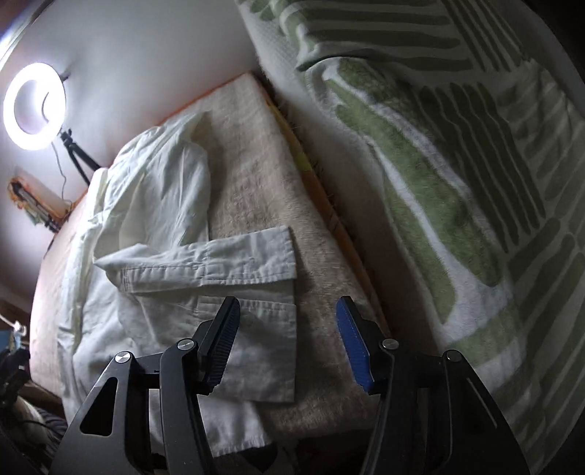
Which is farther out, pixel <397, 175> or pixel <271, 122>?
pixel <271, 122>
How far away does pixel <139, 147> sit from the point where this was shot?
about 39.7 centimeters
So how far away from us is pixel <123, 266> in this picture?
about 14.3 centimeters
